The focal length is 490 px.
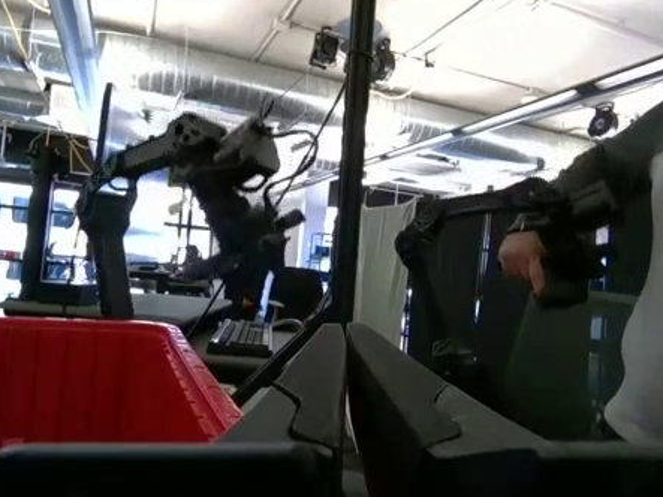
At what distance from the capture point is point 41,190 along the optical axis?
3.855 ft

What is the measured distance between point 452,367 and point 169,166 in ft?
2.102

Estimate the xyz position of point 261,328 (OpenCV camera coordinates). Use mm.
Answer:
(-216, 243, 1456)

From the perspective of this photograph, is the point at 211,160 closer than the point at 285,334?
Yes

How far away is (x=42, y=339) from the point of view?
544 mm

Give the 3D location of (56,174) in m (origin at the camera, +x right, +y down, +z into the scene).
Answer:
(-0.716, -0.192, 1.204)

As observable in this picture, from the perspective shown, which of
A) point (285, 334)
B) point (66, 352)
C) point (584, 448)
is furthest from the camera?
point (285, 334)

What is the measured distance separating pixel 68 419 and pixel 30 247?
2.568ft

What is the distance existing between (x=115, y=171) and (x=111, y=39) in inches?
156.23

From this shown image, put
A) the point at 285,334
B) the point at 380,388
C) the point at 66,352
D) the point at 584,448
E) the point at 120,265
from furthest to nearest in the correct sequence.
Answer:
the point at 285,334
the point at 120,265
the point at 66,352
the point at 380,388
the point at 584,448

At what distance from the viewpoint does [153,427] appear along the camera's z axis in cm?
56.4

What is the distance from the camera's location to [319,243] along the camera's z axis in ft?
18.182

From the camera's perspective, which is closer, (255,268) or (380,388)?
(380,388)

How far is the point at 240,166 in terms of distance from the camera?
58.7 cm

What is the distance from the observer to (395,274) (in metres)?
4.410

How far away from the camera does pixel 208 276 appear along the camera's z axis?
0.626m

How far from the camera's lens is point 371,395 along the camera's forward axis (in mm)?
81

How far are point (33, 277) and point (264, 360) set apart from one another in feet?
2.037

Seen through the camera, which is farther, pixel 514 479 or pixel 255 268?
pixel 255 268

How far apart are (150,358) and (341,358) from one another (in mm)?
557

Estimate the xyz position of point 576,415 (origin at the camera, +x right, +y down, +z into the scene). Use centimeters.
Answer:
(86.2, 59.1, 176.2)

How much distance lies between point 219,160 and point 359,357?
0.548 metres

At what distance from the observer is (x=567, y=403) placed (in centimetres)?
181.1
